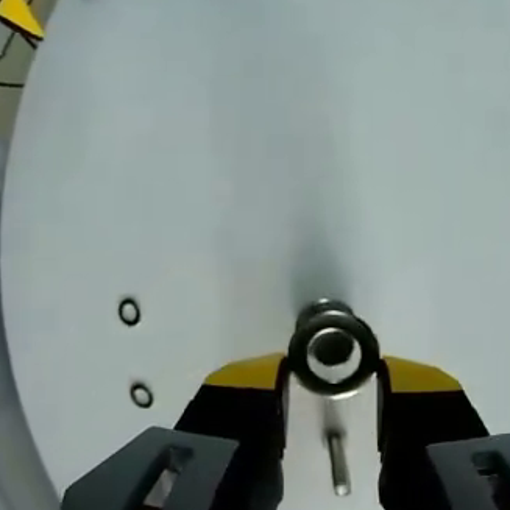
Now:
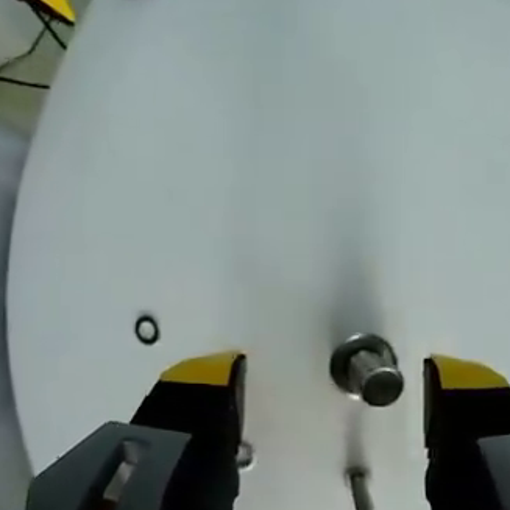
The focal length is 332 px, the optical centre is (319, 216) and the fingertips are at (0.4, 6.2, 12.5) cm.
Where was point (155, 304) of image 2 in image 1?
[137, 289]
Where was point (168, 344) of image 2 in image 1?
[150, 326]
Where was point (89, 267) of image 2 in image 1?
[74, 258]
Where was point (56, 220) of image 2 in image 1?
[41, 218]
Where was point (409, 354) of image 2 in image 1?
[379, 324]
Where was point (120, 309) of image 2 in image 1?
[105, 295]
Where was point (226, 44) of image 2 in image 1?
[185, 33]
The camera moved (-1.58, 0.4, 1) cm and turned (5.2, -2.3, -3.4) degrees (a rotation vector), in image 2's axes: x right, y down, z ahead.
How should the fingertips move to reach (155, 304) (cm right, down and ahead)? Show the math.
Match in image 1: (137, 289)
Lens distortion: too large to triangulate
Depth: about 18.6 cm
Right of the camera: about -10.3 cm
Down from the camera: about 5.6 cm
From the fingertips = (right, down, depth) - fingertips = (-10.3, 5.6, 18.6) - (0.4, 6.2, 12.5) = (-10.7, -0.6, 6.1) cm
Between the fingers? no
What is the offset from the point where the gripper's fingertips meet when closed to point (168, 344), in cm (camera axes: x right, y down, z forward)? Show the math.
Match in image 1: (150, 326)
Lens distortion: too large to triangulate
Depth: about 17.9 cm
Right of the camera: about -9.3 cm
Down from the camera: about 7.9 cm
From the fingertips = (right, down, depth) - fingertips = (-9.3, 7.9, 17.9) - (0.4, 6.2, 12.5) = (-9.7, 1.7, 5.4) cm
Between the fingers? no
